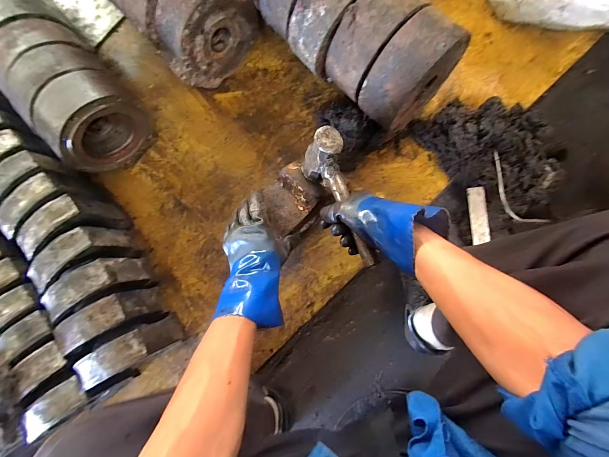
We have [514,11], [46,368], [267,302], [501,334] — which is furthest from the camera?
[514,11]

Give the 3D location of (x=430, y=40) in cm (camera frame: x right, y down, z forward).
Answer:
(21.3, -31.8, 51.0)

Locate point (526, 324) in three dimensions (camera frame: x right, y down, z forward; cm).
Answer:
(19.5, 8.4, 26.6)

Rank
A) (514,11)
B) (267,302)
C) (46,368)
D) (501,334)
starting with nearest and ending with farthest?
(501,334) → (267,302) → (46,368) → (514,11)

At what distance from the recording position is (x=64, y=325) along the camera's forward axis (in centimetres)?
62.7

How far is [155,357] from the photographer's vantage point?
763mm

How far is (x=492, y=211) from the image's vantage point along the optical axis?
2.217ft

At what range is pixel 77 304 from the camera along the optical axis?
632mm

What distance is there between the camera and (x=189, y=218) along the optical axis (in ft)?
2.617

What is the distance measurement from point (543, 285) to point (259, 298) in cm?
33.9

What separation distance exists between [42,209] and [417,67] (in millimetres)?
814

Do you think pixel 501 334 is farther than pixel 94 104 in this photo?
No

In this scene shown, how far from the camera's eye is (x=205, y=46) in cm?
68.4

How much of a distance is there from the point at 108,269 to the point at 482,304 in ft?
2.249

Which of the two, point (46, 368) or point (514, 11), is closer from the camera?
point (46, 368)

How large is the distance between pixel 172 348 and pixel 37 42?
751mm

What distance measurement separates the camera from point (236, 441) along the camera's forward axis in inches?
13.07

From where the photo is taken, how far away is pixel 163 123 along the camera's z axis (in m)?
0.825

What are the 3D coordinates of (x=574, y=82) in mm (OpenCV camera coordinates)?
(650, -352, 726)

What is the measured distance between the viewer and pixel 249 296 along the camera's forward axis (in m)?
0.439

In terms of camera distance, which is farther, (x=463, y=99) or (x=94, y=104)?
(x=463, y=99)

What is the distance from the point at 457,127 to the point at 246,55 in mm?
566

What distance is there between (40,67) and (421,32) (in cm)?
75.8
